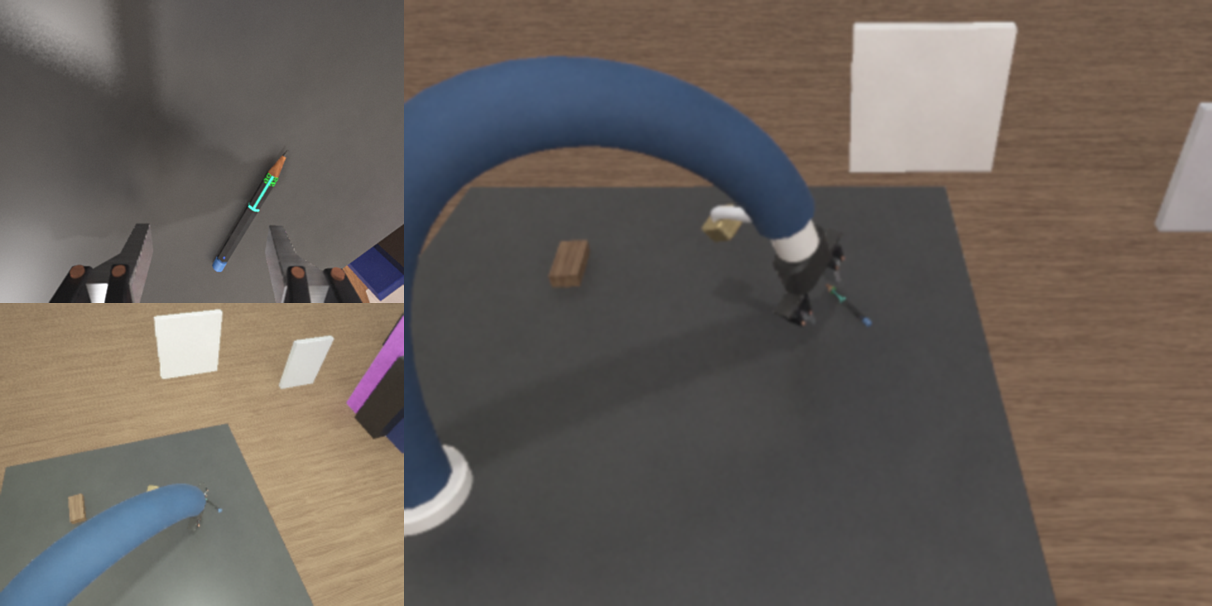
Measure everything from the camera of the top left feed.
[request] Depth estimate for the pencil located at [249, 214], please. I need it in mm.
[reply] Roughly 160 mm from the viewpoint.
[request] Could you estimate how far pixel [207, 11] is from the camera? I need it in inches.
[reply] Close to 4.0 in.
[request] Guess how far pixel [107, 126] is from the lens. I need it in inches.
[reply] 4.4 in, roughly.
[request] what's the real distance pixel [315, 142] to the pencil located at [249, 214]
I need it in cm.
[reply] 6.0 cm or so.
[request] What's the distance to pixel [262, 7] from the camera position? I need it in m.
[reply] About 0.108 m.
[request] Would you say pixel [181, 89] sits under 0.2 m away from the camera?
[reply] yep
